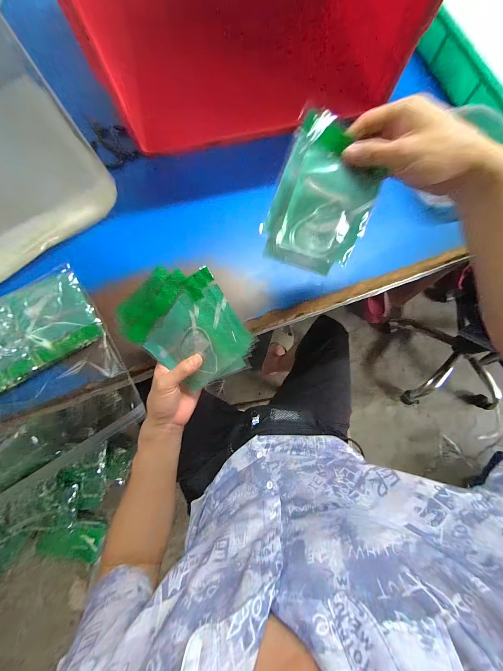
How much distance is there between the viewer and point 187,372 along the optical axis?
0.321 m

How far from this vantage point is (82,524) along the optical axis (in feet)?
3.172

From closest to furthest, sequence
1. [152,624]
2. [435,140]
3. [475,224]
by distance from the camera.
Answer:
[152,624] < [435,140] < [475,224]

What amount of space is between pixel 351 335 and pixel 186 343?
979 millimetres

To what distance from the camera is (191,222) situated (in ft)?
1.933

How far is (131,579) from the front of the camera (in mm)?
300

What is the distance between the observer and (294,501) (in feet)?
1.044

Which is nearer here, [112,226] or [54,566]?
[112,226]

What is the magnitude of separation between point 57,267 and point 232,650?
547mm

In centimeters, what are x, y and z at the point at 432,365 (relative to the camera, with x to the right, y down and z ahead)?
(82.8, 13.7, 108.1)

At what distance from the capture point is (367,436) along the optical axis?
103.9cm

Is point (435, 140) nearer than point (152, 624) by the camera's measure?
No

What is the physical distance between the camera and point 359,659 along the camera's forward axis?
142 mm

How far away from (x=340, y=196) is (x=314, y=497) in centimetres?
39.8

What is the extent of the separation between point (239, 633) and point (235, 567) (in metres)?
0.078

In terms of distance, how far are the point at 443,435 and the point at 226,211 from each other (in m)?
1.270

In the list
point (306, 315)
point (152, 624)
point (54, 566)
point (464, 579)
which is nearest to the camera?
point (464, 579)

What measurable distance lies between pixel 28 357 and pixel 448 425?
1455mm

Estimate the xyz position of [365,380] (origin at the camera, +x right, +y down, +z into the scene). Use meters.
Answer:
(0.527, 0.207, 1.087)

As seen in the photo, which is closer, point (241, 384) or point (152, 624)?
point (152, 624)

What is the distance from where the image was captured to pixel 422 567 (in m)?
0.185

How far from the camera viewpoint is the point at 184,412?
1.156 feet

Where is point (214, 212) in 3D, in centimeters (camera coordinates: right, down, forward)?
(-9.4, -31.4, 60.4)
